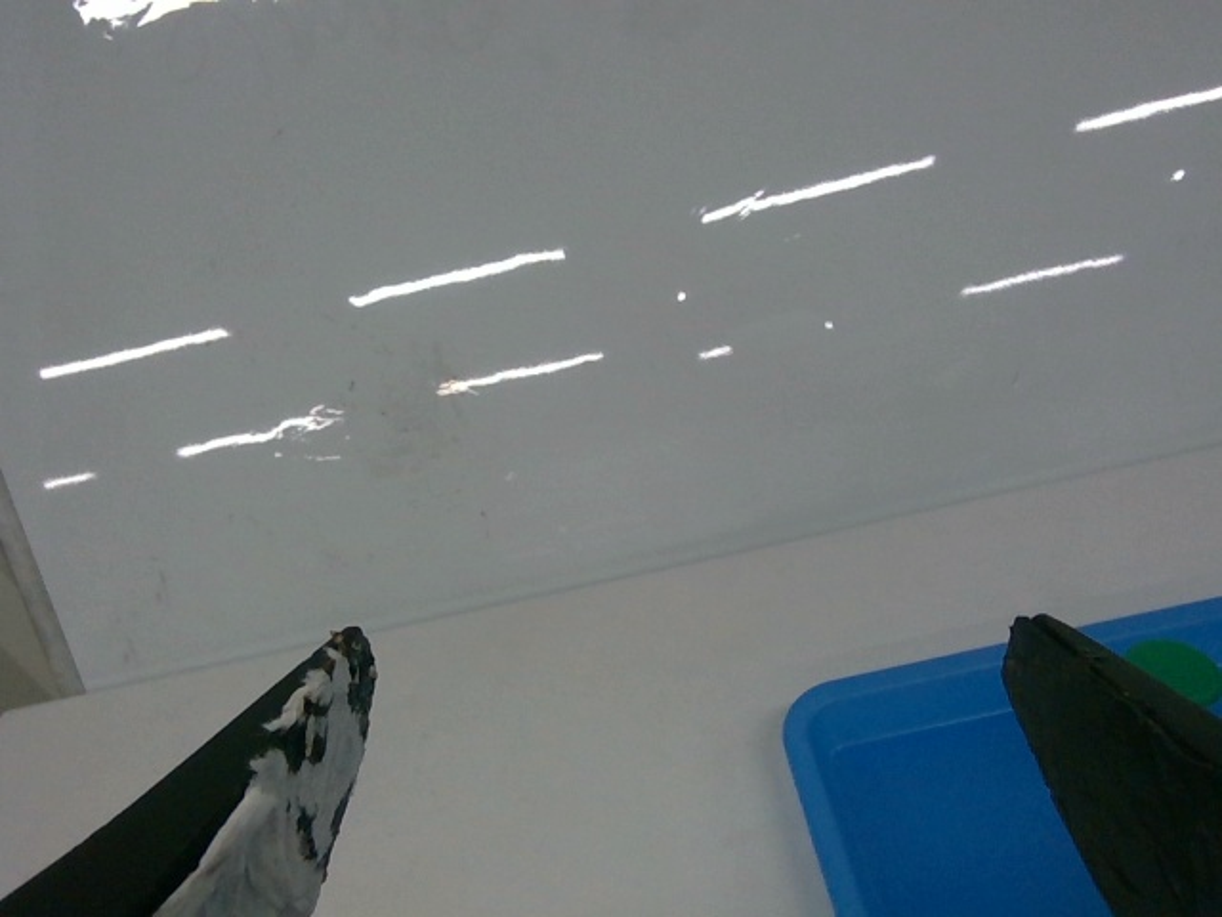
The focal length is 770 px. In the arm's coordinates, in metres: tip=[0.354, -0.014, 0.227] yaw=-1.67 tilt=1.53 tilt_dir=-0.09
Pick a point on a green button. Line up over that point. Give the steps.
Green button: at (1177, 663)
Spot straight below the gripper: below the picture
Offset right in the picture ~ 0.201 m
Offset up in the picture ~ 0.174 m
Picture right, in the arm's axes = (cos(yaw), sin(yaw)) = (cos(-1.67), sin(-1.67)) = (-0.099, -0.995)
Picture up, in the arm's axes = (-sin(yaw), cos(yaw)) = (0.995, -0.099)
Move = offset right * picture right + offset up * picture up = 0.201 * (-0.099, -0.995) + 0.174 * (0.995, -0.099) = (0.153, -0.217) m
Goal = tip + move = (0.354, -0.014) + (0.153, -0.217) = (0.507, -0.231) m
Distance to move = sqrt(0.153**2 + (-0.217)**2) = 0.266 m
Lined up before the move (within 0.02 m)? 0.266 >= 0.02, so no
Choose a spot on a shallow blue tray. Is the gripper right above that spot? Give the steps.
Shallow blue tray: at (930, 816)
Spot straight below the gripper: below the picture
Offset right in the picture ~ 0.084 m
Offset up in the picture ~ 0.158 m
Picture right, in the arm's axes = (cos(yaw), sin(yaw)) = (cos(-1.67), sin(-1.67)) = (-0.099, -0.995)
Picture up, in the arm's axes = (-sin(yaw), cos(yaw)) = (0.995, -0.099)
Move = offset right * picture right + offset up * picture up = 0.084 * (-0.099, -0.995) + 0.158 * (0.995, -0.099) = (0.149, -0.099) m
Goal = tip + move = (0.354, -0.014) + (0.149, -0.099) = (0.503, -0.113) m
Distance to move = sqrt(0.149**2 + (-0.099)**2) = 0.179 m
Lined up (within 0.02 m)? 0.179 >= 0.02, so no
